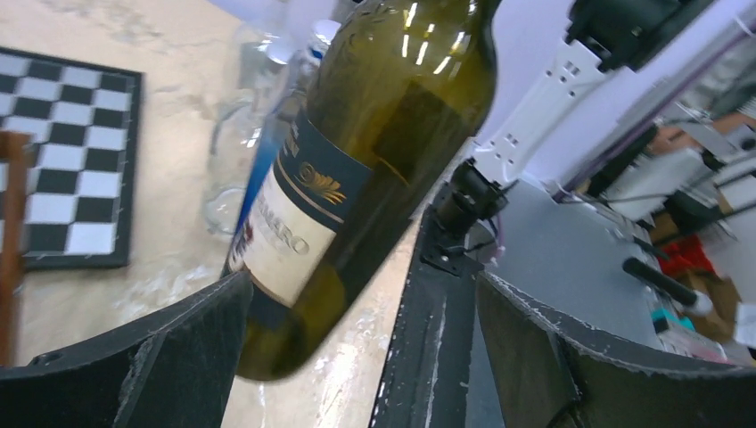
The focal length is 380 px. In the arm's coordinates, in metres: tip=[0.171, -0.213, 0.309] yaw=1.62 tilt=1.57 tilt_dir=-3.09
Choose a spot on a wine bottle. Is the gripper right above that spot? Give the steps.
Wine bottle: pixel (400, 91)
Spot straight below the gripper: (311, 351)
Error right in the picture ≈ -0.009 m (as if seen from straight overhead; perspective puts the point's pixel right of the landing spot)
Error up in the picture ≈ 0.045 m
Picture right, in the arm's axes = (cos(yaw), sin(yaw)) = (cos(1.62), sin(1.62)) = (-0.049, 0.999)
Picture up, in the arm's axes = (-sin(yaw), cos(yaw)) = (-0.999, -0.049)
Move = error right · picture right + error up · picture up = -0.009 · (-0.049, 0.999) + 0.045 · (-0.999, -0.049) = (-0.045, -0.011) m
Target = tip + move = (0.171, -0.213) + (-0.045, -0.011) = (0.126, -0.224) m
Distance to move = √((-0.045)² + (-0.011)²) = 0.046 m
Lined up (within 0.02 m)? 0.046 ≥ 0.02, so no
